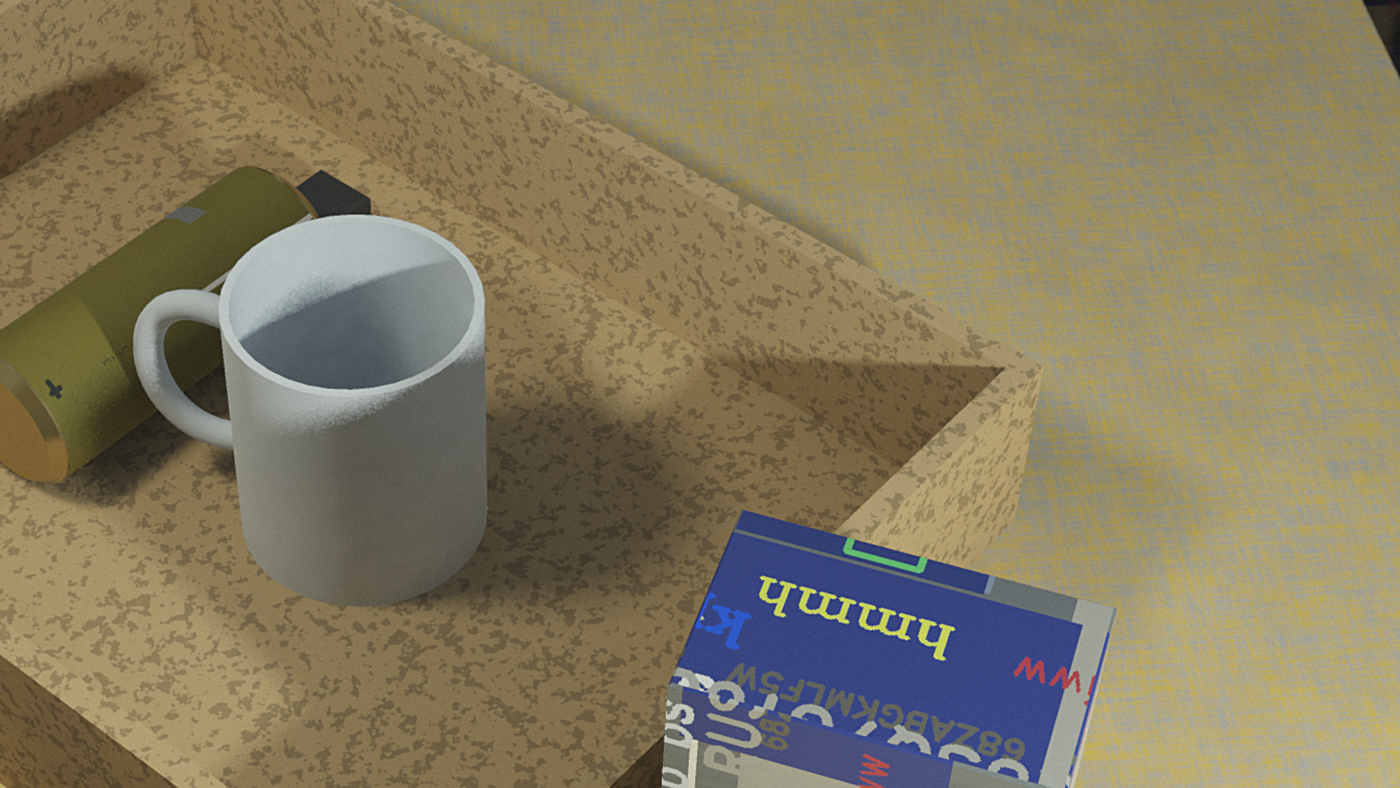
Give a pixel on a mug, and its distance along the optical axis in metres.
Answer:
(338, 455), 0.854 metres

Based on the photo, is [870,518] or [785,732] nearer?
[785,732]

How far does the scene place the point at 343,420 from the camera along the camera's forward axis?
0.843m

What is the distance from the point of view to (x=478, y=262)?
102.5cm

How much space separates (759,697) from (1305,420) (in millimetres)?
381

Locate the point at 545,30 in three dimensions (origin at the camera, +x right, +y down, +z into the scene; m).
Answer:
(-0.064, -0.150, 1.130)

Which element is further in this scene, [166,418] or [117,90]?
[117,90]

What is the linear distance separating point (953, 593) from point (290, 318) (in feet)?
0.980

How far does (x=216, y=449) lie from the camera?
3.125 ft

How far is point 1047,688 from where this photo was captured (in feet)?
2.240

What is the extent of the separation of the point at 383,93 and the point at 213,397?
0.467ft

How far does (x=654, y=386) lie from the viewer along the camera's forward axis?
984mm

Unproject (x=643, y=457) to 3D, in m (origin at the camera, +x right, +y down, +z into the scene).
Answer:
(-0.020, 0.022, 0.959)

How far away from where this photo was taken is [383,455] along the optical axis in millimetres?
857

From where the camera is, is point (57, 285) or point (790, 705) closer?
point (790, 705)

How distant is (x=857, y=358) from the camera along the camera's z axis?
37.12 inches

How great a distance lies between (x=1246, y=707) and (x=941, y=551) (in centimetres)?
11.1

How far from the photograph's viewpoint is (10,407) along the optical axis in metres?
0.908
